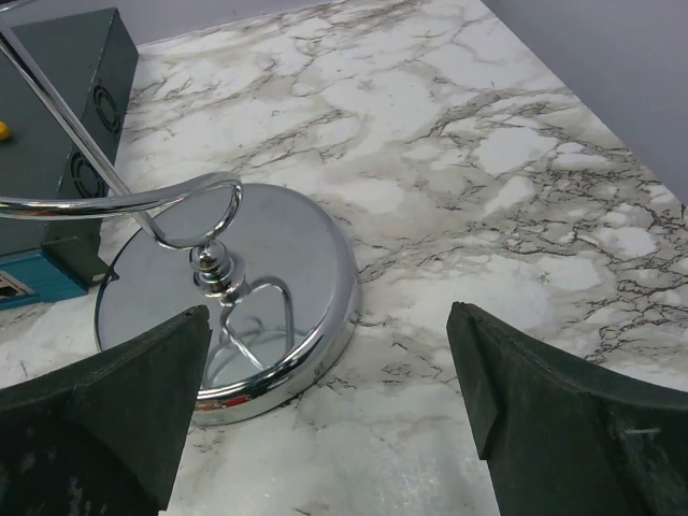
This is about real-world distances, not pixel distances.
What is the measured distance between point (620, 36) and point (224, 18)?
14.44 inches

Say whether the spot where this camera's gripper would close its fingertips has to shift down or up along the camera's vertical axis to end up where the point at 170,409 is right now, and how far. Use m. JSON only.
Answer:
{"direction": "down", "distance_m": 0.022}

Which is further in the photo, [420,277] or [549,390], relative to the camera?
[420,277]

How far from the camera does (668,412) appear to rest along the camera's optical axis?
0.051 meters

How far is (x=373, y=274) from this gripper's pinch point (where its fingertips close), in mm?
98

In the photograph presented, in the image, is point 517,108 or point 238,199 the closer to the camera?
point 238,199

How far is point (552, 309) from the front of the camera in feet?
0.723

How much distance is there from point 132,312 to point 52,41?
0.957ft

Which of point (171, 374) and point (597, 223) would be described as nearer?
point (171, 374)

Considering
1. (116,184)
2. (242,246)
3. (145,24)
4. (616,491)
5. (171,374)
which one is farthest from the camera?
(145,24)

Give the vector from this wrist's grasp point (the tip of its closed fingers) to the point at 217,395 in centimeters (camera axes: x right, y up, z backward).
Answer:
(-5.4, -4.2, -4.3)

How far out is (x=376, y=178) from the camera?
28.7 cm

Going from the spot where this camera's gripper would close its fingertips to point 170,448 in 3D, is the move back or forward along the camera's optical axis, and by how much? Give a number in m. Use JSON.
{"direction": "back", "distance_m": 0.032}

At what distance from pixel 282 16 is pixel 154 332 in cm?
42.1

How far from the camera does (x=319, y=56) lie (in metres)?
0.382

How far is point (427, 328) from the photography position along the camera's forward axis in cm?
22.1

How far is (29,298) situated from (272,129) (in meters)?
0.198

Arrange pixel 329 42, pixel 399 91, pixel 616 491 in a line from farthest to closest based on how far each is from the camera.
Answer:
pixel 329 42
pixel 399 91
pixel 616 491

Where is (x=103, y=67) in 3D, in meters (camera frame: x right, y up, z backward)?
(-0.197, 0.156, -0.336)

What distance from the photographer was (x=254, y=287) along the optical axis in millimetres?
222

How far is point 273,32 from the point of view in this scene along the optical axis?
0.418 meters

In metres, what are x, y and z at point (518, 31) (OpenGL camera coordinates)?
(0.166, 0.222, -0.404)

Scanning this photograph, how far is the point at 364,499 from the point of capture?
7.05 inches

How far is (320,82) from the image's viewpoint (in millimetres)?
358

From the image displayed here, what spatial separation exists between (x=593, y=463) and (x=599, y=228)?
0.711ft

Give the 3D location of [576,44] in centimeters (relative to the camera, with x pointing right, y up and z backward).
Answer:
(18.5, 17.4, -33.5)

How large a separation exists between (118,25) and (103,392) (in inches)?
16.40
